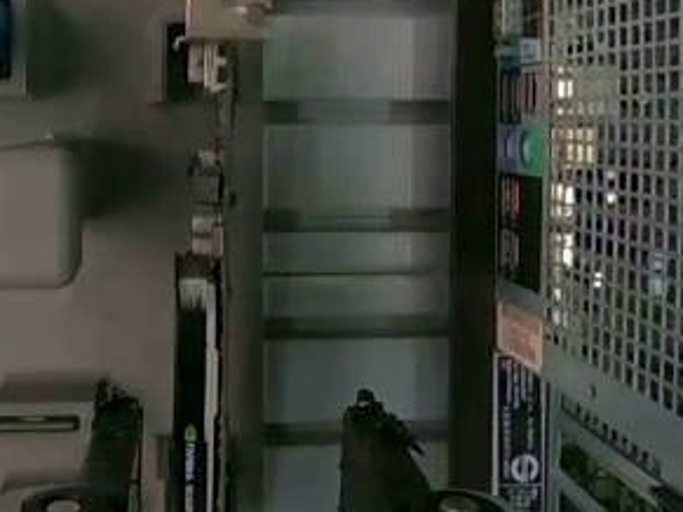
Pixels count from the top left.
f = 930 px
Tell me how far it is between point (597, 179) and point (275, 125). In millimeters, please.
120

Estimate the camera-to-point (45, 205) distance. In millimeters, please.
183

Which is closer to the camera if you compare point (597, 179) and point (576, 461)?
point (597, 179)

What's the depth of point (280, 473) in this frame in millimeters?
355

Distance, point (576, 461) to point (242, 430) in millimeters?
113

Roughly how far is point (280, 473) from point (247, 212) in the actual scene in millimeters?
100

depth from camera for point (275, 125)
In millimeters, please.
336

